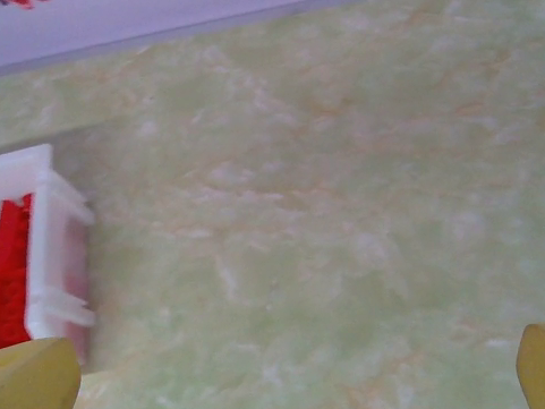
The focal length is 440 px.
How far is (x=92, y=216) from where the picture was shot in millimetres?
395

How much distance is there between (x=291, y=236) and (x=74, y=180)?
0.717 feet

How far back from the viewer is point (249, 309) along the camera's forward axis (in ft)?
1.14

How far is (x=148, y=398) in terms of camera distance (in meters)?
0.33

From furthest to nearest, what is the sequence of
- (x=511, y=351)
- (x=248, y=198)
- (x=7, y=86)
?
1. (x=7, y=86)
2. (x=248, y=198)
3. (x=511, y=351)

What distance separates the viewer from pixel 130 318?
0.36 metres

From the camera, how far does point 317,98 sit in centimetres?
42.1

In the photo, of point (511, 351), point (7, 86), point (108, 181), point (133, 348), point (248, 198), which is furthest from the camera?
point (7, 86)

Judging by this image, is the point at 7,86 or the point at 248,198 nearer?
the point at 248,198

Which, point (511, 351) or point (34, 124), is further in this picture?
point (34, 124)

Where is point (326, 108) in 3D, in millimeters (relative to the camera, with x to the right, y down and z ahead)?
(52, -92, 415)

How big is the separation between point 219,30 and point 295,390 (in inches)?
14.61

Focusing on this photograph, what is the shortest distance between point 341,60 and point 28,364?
0.41 m

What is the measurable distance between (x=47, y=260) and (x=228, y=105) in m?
0.21

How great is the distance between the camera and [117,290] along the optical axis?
371 millimetres

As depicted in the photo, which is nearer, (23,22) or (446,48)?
(446,48)

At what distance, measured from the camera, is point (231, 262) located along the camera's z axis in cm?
36.6

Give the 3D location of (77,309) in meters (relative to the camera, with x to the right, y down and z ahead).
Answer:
(-0.143, 0.077, 0.332)

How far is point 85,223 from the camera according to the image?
39.0 centimetres

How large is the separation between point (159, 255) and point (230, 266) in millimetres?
64

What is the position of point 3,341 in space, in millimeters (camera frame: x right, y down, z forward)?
(-202, 103, 343)

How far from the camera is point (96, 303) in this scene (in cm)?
36.9

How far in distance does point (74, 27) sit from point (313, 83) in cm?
28.6
